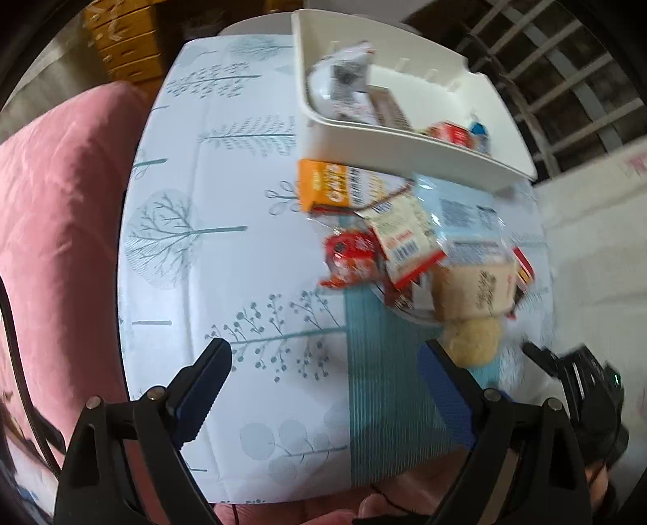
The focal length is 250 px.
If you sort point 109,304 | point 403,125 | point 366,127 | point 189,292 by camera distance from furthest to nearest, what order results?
point 109,304 → point 403,125 → point 189,292 → point 366,127

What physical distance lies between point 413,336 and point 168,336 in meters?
0.250

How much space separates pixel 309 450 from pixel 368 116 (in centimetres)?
33.2

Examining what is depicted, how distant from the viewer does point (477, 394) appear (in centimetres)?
6.5

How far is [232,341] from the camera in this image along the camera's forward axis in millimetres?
211

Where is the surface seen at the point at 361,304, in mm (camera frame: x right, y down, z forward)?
(38, 42, 245)

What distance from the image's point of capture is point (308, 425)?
0.211m

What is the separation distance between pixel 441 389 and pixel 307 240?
190 millimetres

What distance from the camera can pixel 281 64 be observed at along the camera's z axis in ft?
0.929

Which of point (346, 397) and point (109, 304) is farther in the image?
point (109, 304)

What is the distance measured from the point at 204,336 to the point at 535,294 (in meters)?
0.482

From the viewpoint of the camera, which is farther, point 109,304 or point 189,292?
point 109,304

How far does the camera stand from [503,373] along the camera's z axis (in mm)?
271

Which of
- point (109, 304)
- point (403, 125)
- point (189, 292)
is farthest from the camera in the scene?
point (109, 304)

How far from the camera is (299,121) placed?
0.268m

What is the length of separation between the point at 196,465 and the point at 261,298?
7.85 inches

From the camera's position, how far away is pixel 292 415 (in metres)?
0.209

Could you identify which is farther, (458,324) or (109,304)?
(109,304)

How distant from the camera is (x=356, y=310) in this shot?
9.57 inches

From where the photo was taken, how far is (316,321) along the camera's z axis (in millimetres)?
233

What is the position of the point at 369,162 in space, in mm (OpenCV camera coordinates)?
(46, -101, 234)

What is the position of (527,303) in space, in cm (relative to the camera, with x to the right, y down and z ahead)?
(33.0, 6.2, 30.0)

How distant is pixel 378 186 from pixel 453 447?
35.5cm
